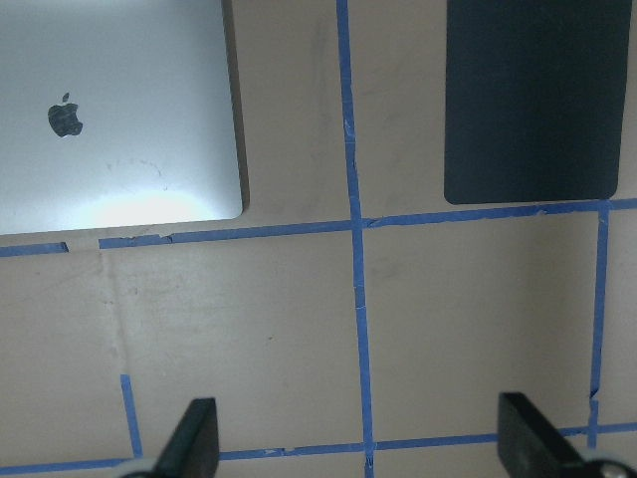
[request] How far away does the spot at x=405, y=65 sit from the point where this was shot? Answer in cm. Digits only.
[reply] 41.7
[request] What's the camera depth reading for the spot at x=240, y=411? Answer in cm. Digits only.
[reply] 48.7
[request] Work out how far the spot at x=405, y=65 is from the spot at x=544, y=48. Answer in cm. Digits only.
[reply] 12.5
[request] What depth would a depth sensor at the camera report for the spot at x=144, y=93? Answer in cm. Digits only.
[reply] 41.6
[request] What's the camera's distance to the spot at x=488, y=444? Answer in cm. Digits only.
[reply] 49.5
